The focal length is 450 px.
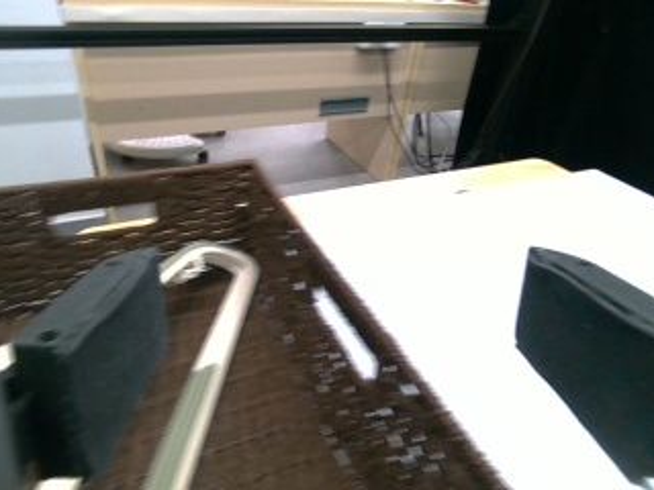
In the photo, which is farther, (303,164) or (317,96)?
(303,164)

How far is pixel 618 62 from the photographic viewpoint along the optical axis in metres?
1.32

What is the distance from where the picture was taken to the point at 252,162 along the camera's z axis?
0.39 meters

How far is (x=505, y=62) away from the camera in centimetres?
151.1

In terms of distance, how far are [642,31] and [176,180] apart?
1.41 m

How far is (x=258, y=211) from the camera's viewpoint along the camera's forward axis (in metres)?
0.39

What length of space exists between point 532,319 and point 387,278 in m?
0.37

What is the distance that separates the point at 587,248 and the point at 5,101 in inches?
53.68

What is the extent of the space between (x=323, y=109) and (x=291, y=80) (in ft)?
0.59

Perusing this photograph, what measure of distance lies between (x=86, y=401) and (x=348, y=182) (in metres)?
1.93

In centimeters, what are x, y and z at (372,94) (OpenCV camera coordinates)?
(17.3, -57.6, 171.4)

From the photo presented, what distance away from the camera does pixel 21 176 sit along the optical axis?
4.048ft

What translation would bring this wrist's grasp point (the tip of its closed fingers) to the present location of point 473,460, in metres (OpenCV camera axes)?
(0.057, 0.080, 0.069)

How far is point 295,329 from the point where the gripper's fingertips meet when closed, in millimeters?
238

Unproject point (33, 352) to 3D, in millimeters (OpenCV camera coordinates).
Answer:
(-41, 15, 59)

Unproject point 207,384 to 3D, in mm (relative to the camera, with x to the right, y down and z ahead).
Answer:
(-88, 103, 320)

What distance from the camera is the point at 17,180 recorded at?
1236 mm

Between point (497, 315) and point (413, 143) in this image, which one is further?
point (413, 143)

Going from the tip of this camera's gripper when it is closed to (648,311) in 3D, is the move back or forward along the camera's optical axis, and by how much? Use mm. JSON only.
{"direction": "back", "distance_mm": 41}

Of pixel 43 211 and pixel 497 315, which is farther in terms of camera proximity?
pixel 497 315

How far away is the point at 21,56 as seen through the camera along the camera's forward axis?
3.575ft

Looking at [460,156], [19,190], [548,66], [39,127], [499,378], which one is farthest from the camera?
[460,156]

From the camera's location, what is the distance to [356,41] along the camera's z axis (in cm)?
124.9

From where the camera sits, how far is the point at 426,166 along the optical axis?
6.782ft

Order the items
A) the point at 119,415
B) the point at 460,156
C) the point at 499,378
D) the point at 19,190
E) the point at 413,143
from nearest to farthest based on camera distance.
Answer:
the point at 119,415 < the point at 19,190 < the point at 499,378 < the point at 460,156 < the point at 413,143

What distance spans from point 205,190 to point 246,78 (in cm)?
120.3

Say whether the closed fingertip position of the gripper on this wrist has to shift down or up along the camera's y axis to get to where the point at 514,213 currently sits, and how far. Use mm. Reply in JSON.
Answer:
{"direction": "up", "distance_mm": 50}
